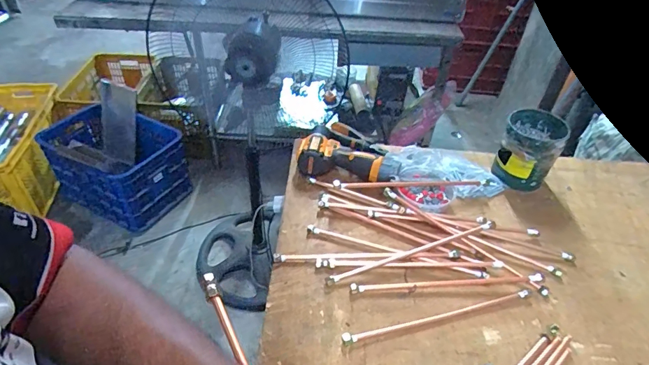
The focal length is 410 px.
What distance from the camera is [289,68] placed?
202.7 centimetres

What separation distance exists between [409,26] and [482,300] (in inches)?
51.70

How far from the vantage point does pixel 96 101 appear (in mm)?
1753

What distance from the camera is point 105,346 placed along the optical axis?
0.926ft

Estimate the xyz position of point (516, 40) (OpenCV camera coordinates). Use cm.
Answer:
(104.3, -76.9, 222.2)

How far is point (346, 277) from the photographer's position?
0.65 metres

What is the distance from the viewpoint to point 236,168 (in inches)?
77.08

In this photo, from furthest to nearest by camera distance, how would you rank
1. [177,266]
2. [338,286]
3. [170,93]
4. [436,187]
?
[170,93], [177,266], [436,187], [338,286]

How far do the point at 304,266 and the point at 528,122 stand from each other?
53.7cm

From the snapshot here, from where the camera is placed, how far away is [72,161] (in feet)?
5.21

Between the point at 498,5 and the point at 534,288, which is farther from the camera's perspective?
the point at 498,5

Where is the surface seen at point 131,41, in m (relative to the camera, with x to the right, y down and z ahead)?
(-1.170, -0.852, 2.475)

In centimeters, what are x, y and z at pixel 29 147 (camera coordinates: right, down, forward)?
(-114.6, -13.7, 159.1)

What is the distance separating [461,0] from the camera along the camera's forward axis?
1.63 metres

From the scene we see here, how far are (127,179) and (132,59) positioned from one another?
2.989 feet

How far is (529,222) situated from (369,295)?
0.35 meters

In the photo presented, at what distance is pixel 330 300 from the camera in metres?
0.62

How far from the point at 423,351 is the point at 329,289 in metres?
0.16

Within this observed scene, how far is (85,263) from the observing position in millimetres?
320

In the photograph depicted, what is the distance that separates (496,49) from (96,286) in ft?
7.97

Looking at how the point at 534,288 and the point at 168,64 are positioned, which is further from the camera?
the point at 168,64

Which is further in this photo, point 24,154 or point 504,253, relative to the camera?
point 24,154

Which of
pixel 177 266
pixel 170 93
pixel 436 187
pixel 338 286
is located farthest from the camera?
pixel 170 93
